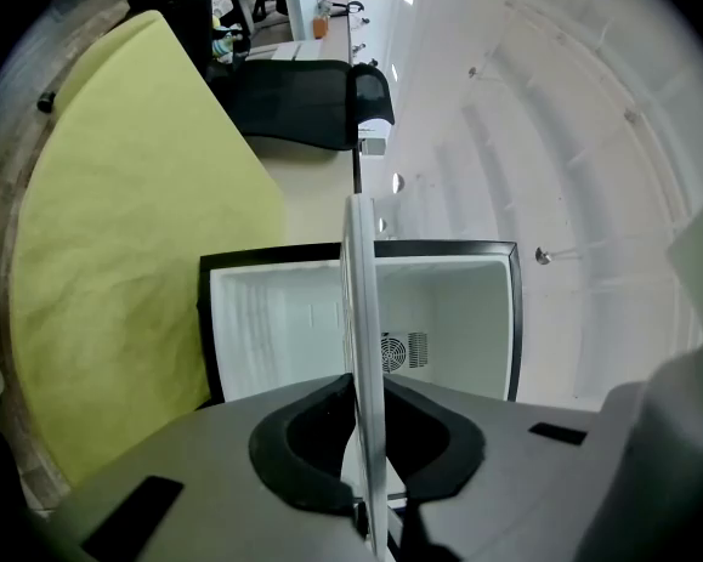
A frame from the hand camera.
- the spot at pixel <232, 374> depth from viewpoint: 21.5 centimeters
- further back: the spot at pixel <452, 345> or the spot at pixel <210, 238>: the spot at pixel <452, 345>
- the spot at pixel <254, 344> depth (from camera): 26.2 centimeters
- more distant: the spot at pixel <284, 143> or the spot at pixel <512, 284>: the spot at pixel <284, 143>
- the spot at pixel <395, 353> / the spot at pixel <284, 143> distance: 84.5 centimeters
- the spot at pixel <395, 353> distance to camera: 40.3 centimeters
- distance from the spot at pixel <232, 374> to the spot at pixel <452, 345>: 40.7 centimeters
